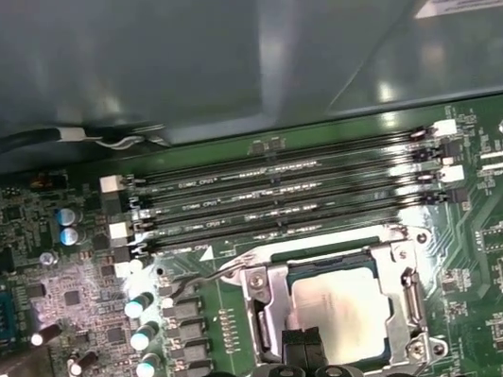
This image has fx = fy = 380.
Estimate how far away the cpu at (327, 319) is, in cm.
17.7
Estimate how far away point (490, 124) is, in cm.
18.3
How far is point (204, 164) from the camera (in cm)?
17.6
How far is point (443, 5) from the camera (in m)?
0.075
